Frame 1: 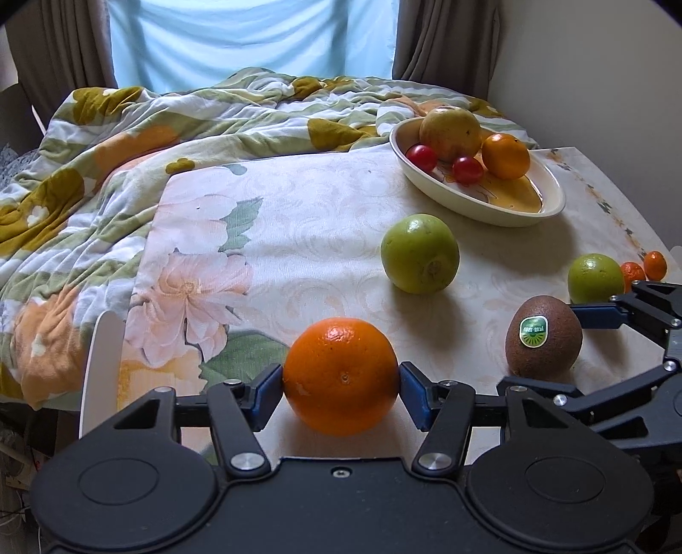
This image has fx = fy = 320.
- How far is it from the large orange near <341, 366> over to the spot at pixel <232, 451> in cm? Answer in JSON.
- {"value_cm": 6.8}
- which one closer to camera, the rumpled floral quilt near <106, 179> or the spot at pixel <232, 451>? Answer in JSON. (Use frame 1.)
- {"value": "spot at pixel <232, 451>"}
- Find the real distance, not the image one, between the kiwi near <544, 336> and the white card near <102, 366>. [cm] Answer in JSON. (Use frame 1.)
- {"value_cm": 25.0}
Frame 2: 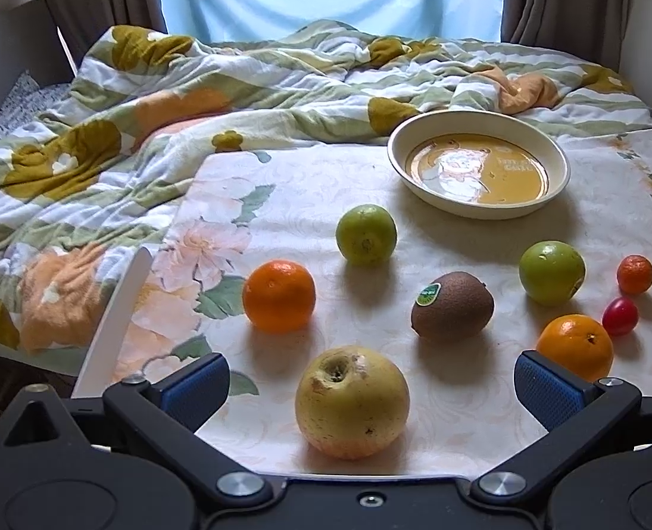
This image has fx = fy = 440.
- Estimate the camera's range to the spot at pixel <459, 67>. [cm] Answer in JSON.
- {"value_cm": 104.9}
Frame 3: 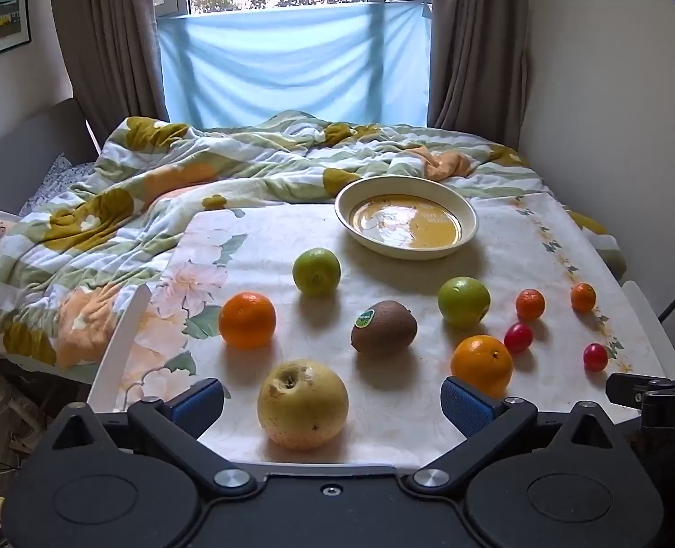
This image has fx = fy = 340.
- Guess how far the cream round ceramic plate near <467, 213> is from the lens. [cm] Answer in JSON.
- {"value_cm": 45.1}
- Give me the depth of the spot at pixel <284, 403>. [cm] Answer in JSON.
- {"value_cm": 21.7}
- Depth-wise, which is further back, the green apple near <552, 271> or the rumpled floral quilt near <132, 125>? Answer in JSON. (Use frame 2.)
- {"value": "rumpled floral quilt"}
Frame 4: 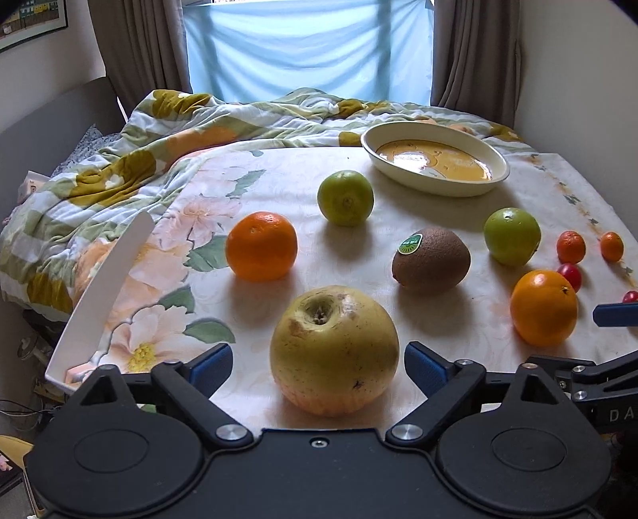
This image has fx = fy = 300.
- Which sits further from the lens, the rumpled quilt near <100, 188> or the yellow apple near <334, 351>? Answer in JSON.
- {"value": "rumpled quilt"}
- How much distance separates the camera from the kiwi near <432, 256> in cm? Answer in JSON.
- {"value_cm": 19.4}
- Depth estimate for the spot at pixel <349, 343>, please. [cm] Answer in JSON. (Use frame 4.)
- {"value_cm": 13.0}
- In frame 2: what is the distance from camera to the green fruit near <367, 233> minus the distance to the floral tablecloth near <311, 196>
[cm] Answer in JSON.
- {"value_cm": -10.4}
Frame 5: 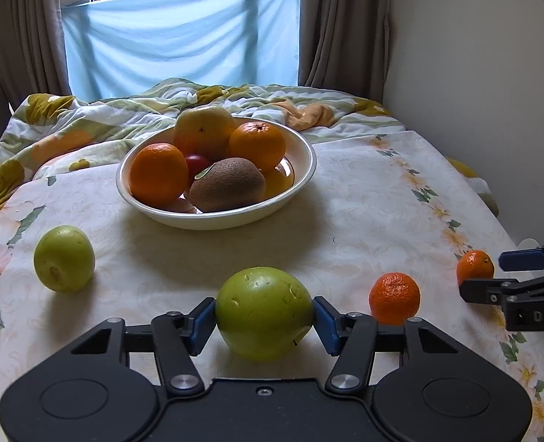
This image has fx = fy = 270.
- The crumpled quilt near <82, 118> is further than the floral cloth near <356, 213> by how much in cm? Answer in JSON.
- {"value_cm": 42.6}
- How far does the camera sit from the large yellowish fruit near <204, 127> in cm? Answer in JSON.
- {"value_cm": 25.9}
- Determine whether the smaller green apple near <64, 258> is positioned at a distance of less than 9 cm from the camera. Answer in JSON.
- {"value": false}
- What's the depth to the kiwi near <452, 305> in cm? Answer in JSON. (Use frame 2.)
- {"value_cm": 29.9}
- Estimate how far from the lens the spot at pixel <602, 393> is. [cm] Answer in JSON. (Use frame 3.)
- {"value_cm": 25.9}
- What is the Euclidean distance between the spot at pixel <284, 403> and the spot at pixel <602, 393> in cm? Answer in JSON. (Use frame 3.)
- {"value_cm": 32.1}
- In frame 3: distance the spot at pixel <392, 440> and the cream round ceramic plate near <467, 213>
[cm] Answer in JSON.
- {"value_cm": 33.2}
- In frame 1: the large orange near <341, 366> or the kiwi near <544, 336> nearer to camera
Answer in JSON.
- {"value": "large orange"}
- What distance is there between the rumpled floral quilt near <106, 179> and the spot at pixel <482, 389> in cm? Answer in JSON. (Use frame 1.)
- {"value_cm": 83.2}
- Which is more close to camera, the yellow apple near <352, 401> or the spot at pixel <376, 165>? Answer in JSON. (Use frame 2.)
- {"value": "yellow apple near <352, 401>"}
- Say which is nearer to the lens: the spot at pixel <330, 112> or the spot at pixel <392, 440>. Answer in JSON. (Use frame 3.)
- {"value": "spot at pixel <392, 440>"}
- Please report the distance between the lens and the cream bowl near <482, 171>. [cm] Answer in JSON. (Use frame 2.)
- {"value_cm": 45.4}
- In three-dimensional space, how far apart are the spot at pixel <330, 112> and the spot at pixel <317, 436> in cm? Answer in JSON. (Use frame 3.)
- {"value_cm": 158.7}
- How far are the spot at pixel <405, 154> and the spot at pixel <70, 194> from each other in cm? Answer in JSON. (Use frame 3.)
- {"value_cm": 109.0}
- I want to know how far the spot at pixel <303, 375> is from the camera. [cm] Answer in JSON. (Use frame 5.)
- {"value_cm": 13.9}
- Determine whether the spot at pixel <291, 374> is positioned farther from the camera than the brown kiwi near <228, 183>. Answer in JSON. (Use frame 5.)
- {"value": false}
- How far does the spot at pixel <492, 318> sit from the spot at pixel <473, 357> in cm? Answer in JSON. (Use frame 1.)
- {"value_cm": 3.7}
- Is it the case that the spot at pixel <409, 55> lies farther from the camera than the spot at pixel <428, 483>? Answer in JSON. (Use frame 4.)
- {"value": true}
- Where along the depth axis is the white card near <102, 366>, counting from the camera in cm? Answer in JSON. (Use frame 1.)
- {"value_cm": 13.8}
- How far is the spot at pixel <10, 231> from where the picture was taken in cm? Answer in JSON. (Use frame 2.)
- {"value_cm": 75.4}
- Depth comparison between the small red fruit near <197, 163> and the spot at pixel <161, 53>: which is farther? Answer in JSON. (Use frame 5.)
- {"value": "spot at pixel <161, 53>"}
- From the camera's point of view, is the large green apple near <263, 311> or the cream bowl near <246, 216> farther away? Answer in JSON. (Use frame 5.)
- {"value": "cream bowl"}
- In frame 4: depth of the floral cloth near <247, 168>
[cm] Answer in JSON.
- {"value_cm": 37.1}
